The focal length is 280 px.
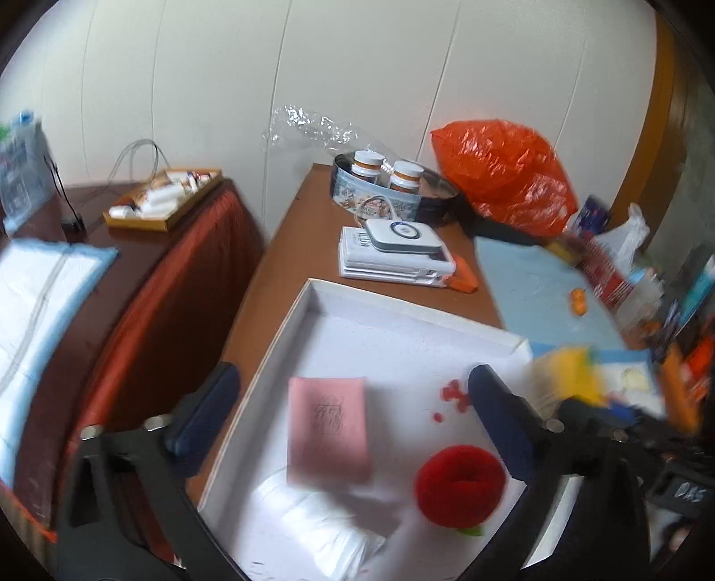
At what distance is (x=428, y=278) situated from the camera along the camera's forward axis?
35.2 cm

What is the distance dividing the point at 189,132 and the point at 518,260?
0.881 m

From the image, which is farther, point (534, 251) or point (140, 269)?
point (534, 251)

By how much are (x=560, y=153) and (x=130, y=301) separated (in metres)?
1.084

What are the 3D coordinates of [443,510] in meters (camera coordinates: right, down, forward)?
(0.058, 0.142, 0.130)

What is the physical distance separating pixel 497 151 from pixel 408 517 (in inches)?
22.16

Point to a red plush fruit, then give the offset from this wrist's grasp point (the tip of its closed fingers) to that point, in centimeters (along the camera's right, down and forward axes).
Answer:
(460, 485), offset (7.2, 9.5, 1.1)

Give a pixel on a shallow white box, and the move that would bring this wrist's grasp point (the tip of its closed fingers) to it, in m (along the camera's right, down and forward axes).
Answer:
[313, 293], offset (-0.041, -0.033, 0.149)

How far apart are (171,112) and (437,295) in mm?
823

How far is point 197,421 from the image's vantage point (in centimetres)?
6.8

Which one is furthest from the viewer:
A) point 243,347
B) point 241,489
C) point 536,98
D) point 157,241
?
point 536,98

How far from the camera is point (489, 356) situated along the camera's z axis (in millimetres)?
288

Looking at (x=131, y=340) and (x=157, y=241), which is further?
(x=157, y=241)

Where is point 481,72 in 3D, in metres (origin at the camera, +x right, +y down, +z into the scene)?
(0.316, -0.545, 0.463)

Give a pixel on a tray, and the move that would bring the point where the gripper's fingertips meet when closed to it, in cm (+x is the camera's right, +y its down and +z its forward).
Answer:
(161, 199), offset (-43.6, -24.4, 35.5)

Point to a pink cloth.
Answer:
(329,429)

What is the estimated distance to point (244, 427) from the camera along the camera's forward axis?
0.170 meters

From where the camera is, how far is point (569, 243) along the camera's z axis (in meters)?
0.553

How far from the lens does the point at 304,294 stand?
0.842ft

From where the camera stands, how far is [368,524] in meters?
0.147

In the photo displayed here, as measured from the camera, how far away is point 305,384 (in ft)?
0.615
